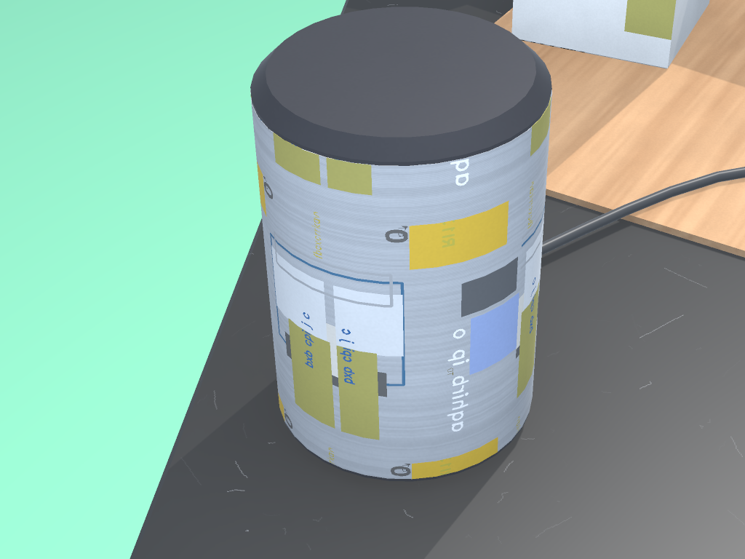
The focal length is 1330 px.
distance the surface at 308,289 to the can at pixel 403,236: 1.3 inches
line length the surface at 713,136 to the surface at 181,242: 41.2 inches
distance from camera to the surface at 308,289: 13.0 inches
